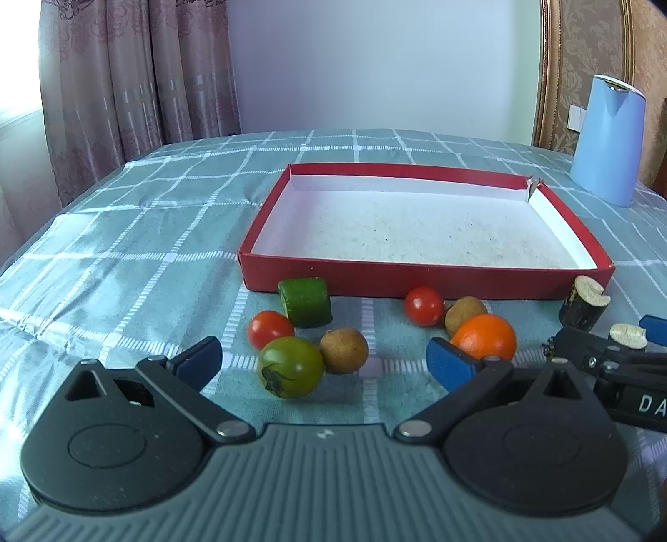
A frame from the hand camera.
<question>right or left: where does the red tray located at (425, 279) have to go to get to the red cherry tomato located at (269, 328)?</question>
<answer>left</answer>
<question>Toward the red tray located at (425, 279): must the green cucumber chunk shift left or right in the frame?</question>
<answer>right</answer>
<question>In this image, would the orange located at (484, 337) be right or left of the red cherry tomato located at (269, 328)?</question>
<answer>right</answer>
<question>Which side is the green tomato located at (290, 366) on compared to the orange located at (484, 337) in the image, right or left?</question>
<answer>left</answer>
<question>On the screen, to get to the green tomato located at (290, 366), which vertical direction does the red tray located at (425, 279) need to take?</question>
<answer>down</answer>
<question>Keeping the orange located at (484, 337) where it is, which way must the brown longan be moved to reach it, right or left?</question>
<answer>right</answer>
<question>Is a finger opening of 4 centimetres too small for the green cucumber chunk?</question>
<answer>No</answer>
